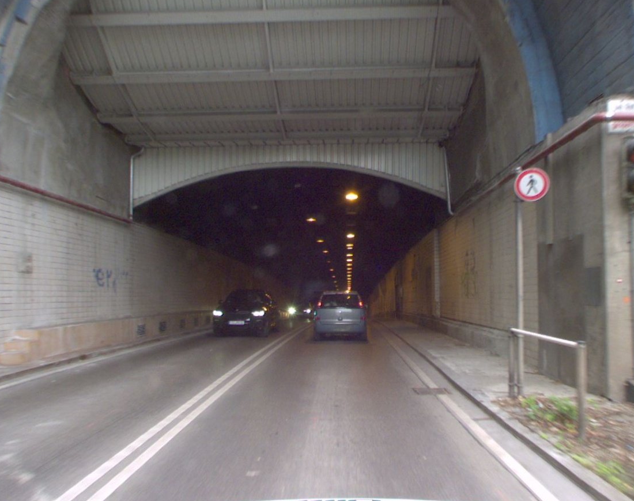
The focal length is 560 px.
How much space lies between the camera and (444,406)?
7257 millimetres

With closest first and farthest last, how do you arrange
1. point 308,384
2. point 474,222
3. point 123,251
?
point 308,384, point 474,222, point 123,251

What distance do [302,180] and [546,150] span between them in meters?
11.3

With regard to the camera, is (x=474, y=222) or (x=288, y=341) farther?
(x=288, y=341)

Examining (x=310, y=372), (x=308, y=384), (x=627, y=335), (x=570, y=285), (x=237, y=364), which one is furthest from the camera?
(x=237, y=364)

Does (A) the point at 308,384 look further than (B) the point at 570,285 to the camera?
Yes

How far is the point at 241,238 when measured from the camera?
99.2 feet

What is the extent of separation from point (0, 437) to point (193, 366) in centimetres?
541

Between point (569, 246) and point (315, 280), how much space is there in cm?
6374

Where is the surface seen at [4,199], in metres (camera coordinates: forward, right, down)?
(11.22, -6.17, -0.97)

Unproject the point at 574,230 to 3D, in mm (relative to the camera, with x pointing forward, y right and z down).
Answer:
(8042, 3708, -266)

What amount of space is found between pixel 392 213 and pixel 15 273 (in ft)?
49.1

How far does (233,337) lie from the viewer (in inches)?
746

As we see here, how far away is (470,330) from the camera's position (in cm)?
1395

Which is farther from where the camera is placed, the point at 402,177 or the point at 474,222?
the point at 402,177

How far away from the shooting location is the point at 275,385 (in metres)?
8.94

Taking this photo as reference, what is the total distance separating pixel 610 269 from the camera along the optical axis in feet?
23.2

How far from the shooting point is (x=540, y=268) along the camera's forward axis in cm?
946

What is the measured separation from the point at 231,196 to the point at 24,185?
9345 mm

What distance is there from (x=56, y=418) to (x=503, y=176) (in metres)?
9.06

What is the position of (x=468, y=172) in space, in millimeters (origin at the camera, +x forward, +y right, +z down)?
(14827, 3975, -2004)

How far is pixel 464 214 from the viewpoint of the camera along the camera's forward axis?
15751 mm

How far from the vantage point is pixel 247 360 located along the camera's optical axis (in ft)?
39.5
